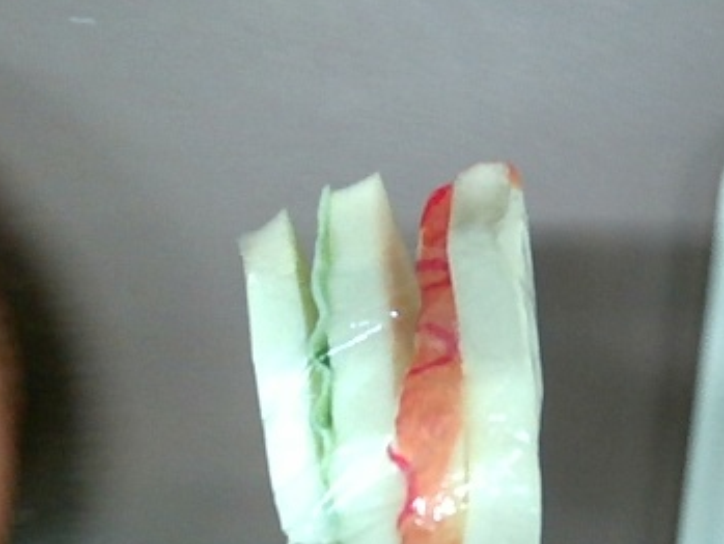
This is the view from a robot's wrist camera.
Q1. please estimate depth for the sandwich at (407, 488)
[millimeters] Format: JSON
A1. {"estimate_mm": 117}

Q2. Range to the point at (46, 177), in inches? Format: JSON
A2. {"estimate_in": 13.4}

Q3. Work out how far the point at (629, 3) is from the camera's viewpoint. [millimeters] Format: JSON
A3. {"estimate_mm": 281}

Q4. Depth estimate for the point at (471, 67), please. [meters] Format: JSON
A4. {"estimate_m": 0.297}

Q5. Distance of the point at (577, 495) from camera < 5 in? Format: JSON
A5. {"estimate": false}

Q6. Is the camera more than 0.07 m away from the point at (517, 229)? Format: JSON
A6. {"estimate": true}

